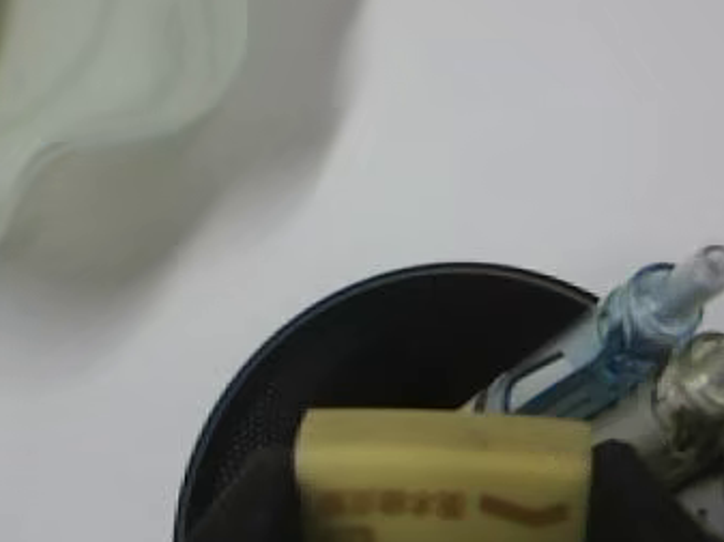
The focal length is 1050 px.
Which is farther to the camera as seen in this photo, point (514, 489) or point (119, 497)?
point (119, 497)

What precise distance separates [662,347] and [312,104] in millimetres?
168

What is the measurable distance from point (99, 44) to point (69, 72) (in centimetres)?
1.2

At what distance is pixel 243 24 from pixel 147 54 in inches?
2.43

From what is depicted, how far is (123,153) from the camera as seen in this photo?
0.964ft

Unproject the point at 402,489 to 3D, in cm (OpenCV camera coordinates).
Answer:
(0.4, 2.3, 11.0)

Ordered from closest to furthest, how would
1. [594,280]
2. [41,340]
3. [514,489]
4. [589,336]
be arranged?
[514,489] < [589,336] < [594,280] < [41,340]

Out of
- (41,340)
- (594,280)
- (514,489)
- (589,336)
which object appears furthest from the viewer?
(41,340)

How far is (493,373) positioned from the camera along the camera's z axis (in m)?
0.18

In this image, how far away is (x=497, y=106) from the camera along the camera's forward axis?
0.907 feet

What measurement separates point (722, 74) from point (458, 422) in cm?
18.6

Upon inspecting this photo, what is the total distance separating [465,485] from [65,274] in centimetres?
19.7

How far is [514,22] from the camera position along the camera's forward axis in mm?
284

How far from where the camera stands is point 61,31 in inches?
12.51

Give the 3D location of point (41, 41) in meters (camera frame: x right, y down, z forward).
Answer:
(-0.091, -0.066, 0.318)

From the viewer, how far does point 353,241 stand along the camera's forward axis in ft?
0.89

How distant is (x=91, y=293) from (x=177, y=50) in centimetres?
6.9

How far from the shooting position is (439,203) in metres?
0.27

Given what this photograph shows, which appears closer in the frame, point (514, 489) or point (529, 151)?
point (514, 489)

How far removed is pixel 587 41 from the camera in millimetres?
278

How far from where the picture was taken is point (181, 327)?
273 mm

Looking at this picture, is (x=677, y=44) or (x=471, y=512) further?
(x=677, y=44)

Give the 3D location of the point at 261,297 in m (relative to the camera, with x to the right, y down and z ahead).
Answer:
(-0.026, 0.007, 0.271)
